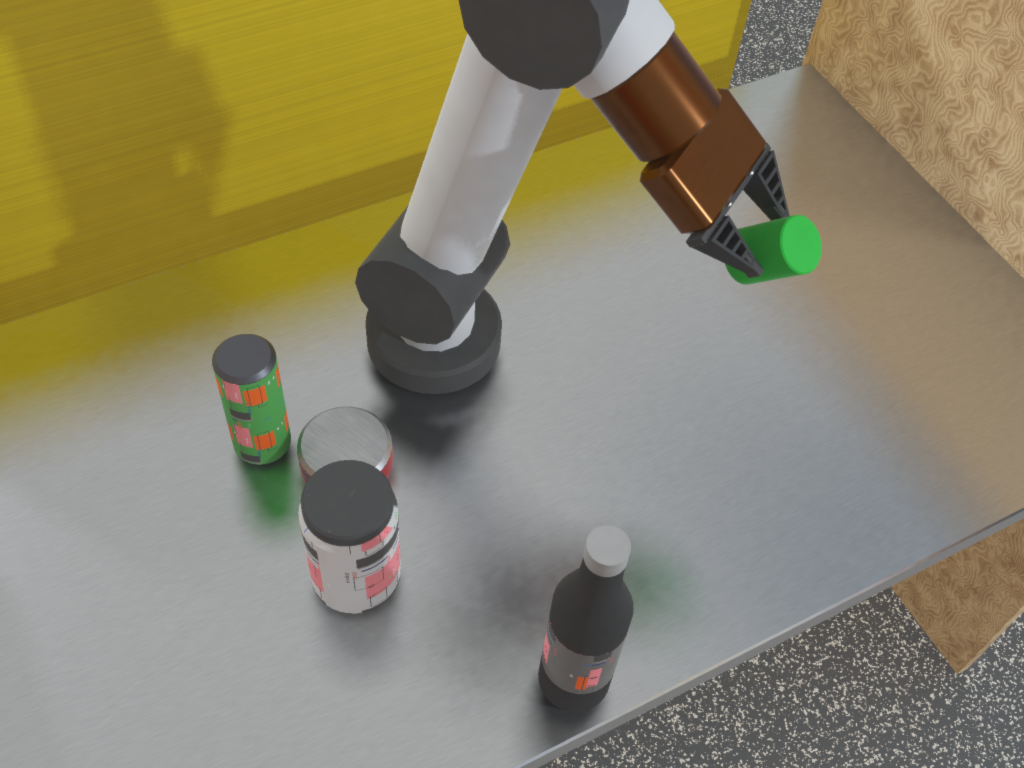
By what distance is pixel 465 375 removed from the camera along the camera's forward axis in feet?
3.61

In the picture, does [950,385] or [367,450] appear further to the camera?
[950,385]

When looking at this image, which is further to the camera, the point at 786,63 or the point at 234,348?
the point at 786,63

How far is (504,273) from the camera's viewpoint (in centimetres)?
121.0

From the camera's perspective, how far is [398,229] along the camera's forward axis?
1.02 m

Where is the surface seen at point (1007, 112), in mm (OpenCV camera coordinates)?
(510, -279, 1187)

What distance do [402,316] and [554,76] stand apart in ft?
1.13

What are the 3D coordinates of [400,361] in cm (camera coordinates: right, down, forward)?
(-10.6, -2.1, 109.2)

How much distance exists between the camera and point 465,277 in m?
1.01

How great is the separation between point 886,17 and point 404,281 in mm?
673

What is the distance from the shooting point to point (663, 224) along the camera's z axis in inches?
49.78

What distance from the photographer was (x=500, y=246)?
1057 millimetres

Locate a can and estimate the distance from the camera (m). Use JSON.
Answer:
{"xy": [344, 440], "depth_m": 1.037}

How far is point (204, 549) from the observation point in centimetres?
100.4

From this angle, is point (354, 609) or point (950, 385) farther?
point (950, 385)

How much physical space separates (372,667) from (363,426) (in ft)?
0.72

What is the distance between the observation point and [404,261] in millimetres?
990

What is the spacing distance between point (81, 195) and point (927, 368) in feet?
2.99
